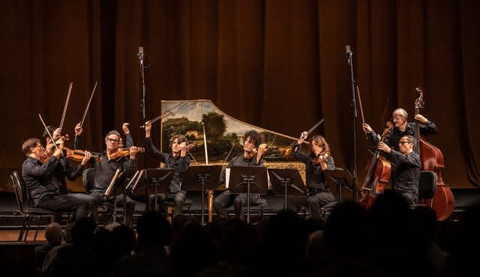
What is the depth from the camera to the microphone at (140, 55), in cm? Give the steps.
Opposite edges: (141, 46), (140, 64)
Physical size across the line of sight ≈ 21.5 cm
Size in pixels = √((141 - 140)² + (64 - 46)²) = 18 px
Focal length ≈ 1250 px
Depth = focal length · physical size / size in pixels = 1250 · 21.5 / 18 = 1493.1 cm
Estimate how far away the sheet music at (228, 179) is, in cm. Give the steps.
Opposite edges: (228, 168), (226, 188)
Physical size across the line of sight ≈ 24.0 cm
Size in pixels = √((228 - 226)² + (188 - 168)²) = 20 px
Depth = focal length · physical size / size in pixels = 1250 · 24.0 / 20 = 1500.0 cm
